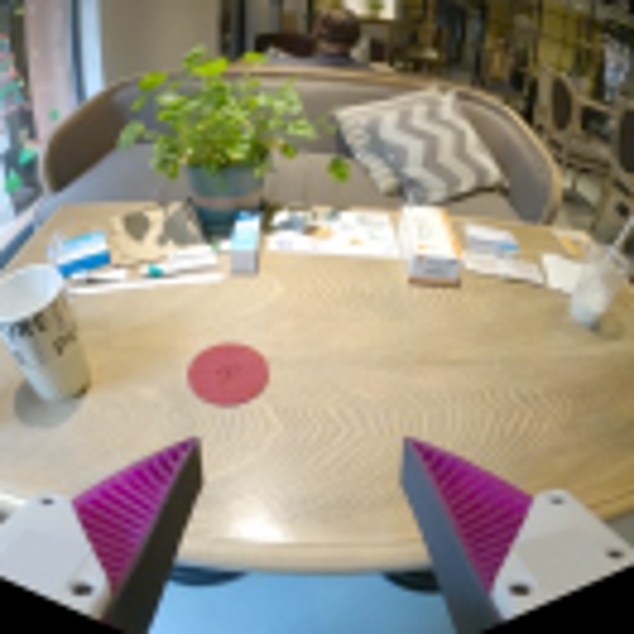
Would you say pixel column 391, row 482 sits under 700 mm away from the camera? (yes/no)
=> yes
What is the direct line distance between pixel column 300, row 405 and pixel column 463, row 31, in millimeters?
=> The distance is about 6581 mm.
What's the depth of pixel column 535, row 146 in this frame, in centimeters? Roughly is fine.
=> 121 cm, roughly.
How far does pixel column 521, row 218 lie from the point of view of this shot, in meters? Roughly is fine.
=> 1.31 m or so.
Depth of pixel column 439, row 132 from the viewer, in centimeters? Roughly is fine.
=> Depth: 132 cm.
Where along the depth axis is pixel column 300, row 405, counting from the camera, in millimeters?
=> It's roughly 428 mm from the lens.
